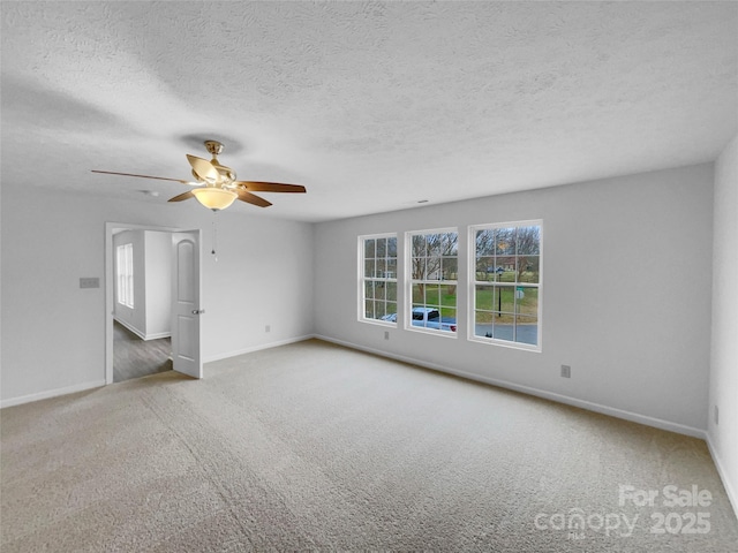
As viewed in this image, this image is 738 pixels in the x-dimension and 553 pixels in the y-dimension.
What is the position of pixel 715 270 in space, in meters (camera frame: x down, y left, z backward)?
(-0.05, -2.86, -2.56)

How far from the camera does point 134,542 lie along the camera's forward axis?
1704mm

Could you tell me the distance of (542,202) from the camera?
11.6 feet

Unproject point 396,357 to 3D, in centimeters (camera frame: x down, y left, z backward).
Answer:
(132, -44, -503)

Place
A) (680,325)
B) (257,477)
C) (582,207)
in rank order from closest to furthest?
(257,477), (680,325), (582,207)

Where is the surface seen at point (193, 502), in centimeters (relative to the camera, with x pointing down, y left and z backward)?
(146, 113, -199)

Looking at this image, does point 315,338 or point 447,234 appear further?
point 315,338

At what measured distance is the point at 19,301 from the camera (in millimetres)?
3426

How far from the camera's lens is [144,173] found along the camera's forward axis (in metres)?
2.95

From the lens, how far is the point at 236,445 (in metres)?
2.64

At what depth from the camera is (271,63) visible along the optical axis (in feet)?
4.46

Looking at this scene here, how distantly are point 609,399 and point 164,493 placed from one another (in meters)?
3.97

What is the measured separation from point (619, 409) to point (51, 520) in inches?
180

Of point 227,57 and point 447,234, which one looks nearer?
point 227,57

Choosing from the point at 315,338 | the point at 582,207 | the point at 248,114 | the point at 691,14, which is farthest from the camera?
the point at 315,338

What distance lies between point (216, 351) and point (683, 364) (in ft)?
18.9

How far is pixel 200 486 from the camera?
213 centimetres

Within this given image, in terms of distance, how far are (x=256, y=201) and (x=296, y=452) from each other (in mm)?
2095

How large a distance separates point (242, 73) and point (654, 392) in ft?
13.5

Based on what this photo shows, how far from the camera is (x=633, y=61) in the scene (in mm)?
1346

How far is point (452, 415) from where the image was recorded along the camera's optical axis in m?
3.16

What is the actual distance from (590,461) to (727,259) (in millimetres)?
1798

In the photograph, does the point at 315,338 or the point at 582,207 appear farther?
the point at 315,338
